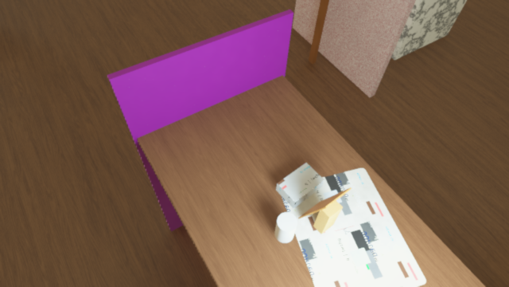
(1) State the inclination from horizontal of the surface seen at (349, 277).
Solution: 0°
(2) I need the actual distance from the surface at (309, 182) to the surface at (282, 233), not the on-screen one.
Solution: 18.8 cm
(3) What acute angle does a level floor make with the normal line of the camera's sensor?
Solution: 54°
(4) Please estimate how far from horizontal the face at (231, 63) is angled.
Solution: 90°
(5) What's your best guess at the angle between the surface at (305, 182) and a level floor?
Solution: 0°
